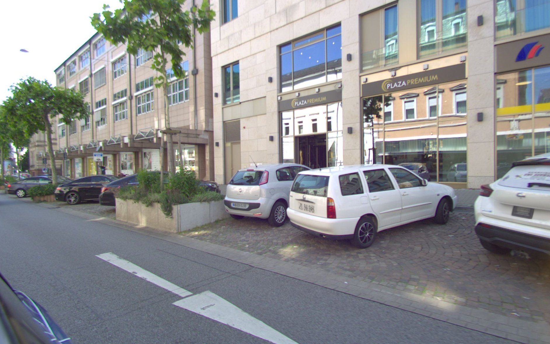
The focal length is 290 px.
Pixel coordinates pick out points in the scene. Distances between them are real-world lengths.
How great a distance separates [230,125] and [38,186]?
1446 cm

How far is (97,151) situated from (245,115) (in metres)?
20.3

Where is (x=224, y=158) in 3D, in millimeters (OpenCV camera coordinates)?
(-3418, -865, 19797)

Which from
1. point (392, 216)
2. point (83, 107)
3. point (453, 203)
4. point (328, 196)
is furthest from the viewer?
point (83, 107)

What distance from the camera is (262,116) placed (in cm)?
1722

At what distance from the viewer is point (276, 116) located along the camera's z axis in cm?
1649

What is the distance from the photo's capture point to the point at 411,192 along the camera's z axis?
5858mm

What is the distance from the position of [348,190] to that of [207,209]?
4.16 m

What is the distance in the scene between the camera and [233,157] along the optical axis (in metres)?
19.3

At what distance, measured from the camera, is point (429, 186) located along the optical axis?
6200 mm

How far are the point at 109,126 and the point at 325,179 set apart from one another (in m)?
32.7

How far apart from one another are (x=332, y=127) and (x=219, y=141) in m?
24.6

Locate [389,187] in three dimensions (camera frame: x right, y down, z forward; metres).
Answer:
(2.28, 0.30, 5.83)

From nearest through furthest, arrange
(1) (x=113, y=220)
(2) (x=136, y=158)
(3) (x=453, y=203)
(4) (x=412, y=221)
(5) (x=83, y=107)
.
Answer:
(4) (x=412, y=221), (3) (x=453, y=203), (1) (x=113, y=220), (5) (x=83, y=107), (2) (x=136, y=158)

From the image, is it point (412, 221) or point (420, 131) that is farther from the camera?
point (420, 131)

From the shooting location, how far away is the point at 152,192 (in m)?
8.46

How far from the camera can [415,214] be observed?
5908mm

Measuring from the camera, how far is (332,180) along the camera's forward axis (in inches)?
201

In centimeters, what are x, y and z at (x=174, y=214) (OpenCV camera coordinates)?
(-250, 102, 719)

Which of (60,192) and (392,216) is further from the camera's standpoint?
(60,192)

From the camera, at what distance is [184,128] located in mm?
22224

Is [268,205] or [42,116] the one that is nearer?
[268,205]

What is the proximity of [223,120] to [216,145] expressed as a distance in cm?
175
